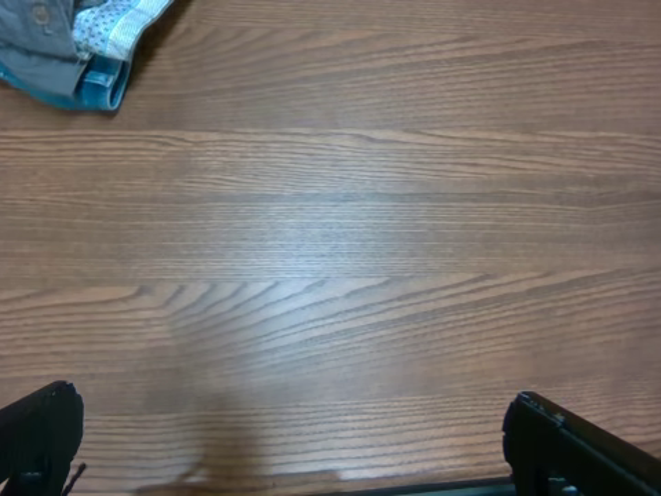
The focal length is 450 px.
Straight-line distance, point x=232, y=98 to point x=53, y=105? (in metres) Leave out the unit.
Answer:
0.183
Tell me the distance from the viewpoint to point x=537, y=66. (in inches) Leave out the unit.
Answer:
21.8
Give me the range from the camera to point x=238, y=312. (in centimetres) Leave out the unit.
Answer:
43.9
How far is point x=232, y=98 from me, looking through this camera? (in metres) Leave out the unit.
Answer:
0.474
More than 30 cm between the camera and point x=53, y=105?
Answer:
Yes.
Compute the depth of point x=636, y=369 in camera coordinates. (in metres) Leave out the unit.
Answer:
0.511
